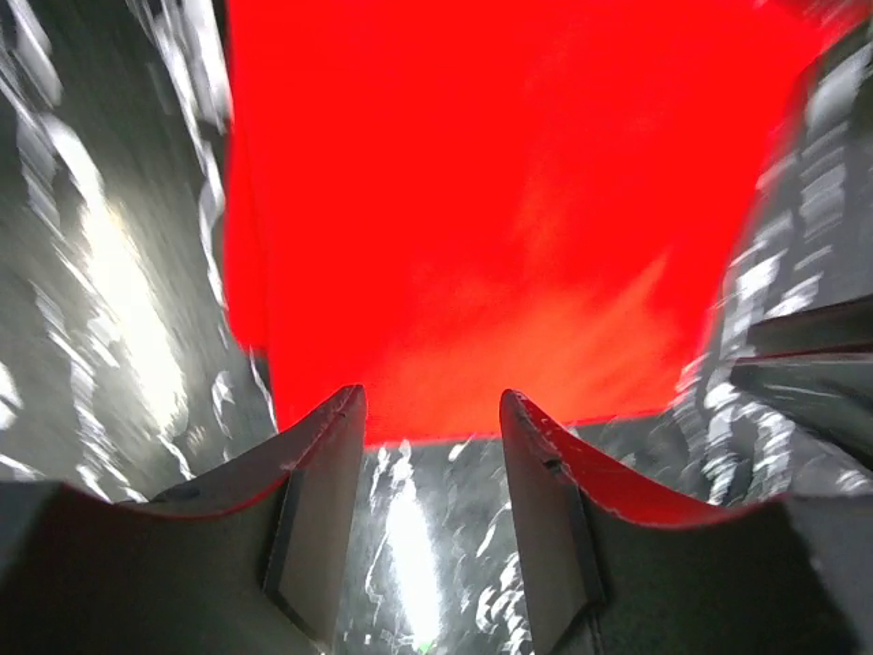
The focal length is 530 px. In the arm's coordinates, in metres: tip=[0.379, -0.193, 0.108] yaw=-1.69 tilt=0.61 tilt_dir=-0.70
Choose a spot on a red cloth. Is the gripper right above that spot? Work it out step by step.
Red cloth: at (493, 197)
Spot straight below the gripper: (358, 306)
Error right in the image ≈ 0.059 m
Error up in the image ≈ 0.044 m
Image right, in the arm's axes = (cos(yaw), sin(yaw)) = (cos(-1.69), sin(-1.69)) = (-0.119, -0.993)
Image up, in the arm's axes = (-sin(yaw), cos(yaw)) = (0.993, -0.119)
Move = error right · image right + error up · image up = 0.059 · (-0.119, -0.993) + 0.044 · (0.993, -0.119) = (0.037, -0.064) m
Goal = tip + move = (0.379, -0.193) + (0.037, -0.064) = (0.416, -0.257) m
Distance to move = √(0.037² + (-0.064)²) = 0.074 m
Lined up (within 0.02 m)? 0.074 ≥ 0.02, so no
